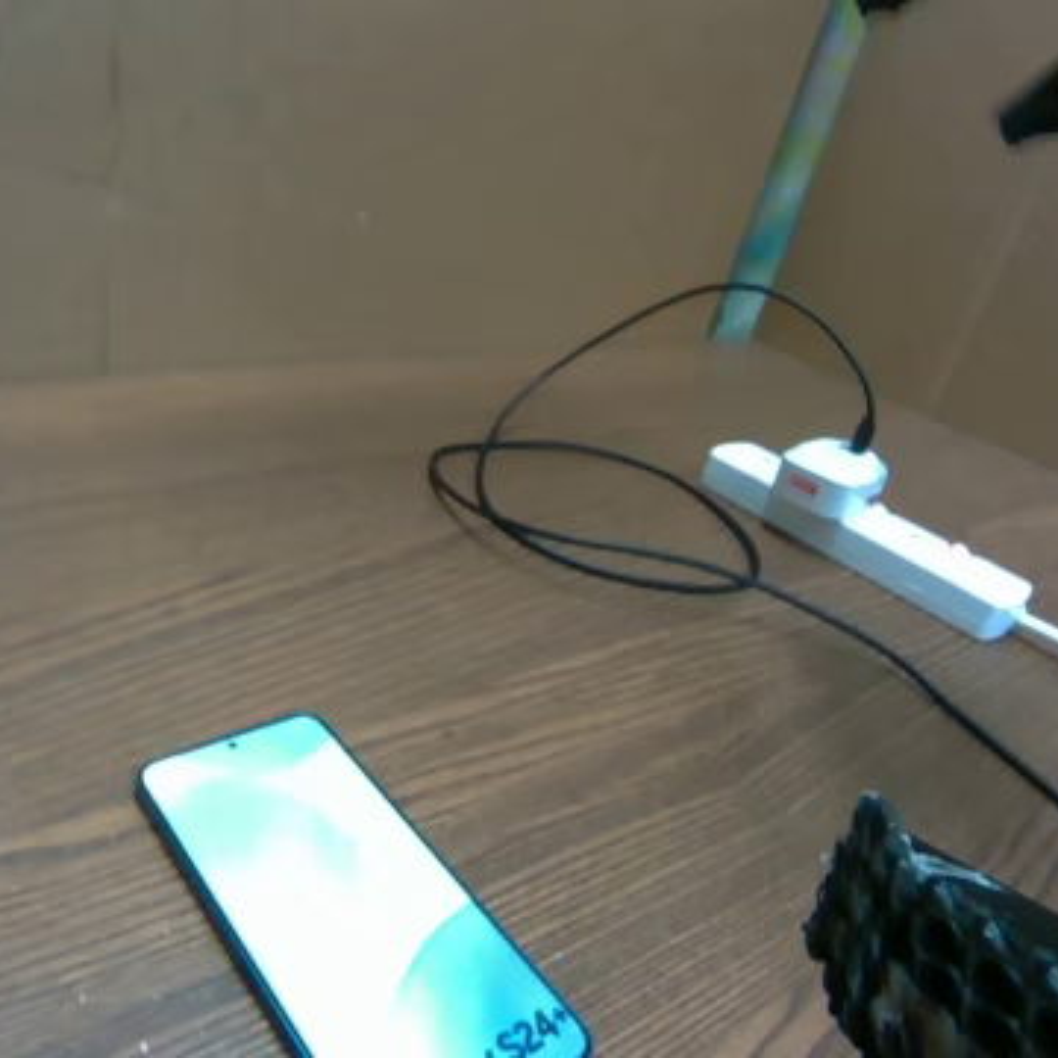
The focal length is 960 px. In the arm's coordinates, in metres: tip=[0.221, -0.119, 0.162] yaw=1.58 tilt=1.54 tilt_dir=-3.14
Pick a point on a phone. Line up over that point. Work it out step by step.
Phone: at (342, 900)
Where the gripper would land: below the image
Error right in the image ~ 0.017 m
Error up in the image ~ 0.140 m
Image right, in the arm's axes = (cos(yaw), sin(yaw)) = (cos(1.58), sin(1.58)) = (-0.009, 1.000)
Image up, in the arm's axes = (-sin(yaw), cos(yaw)) = (-1.000, -0.009)
Move = error right * image right + error up * image up = 0.017 * (-0.009, 1.000) + 0.140 * (-1.000, -0.009) = (-0.140, 0.016) m
Target = tip + move = (0.221, -0.119) + (-0.140, 0.016) = (0.081, -0.103) m
Distance to move = sqrt((-0.140)**2 + 0.016**2) = 0.141 m
Lined up before the move (within 0.02 m)? 0.141 >= 0.02, so no
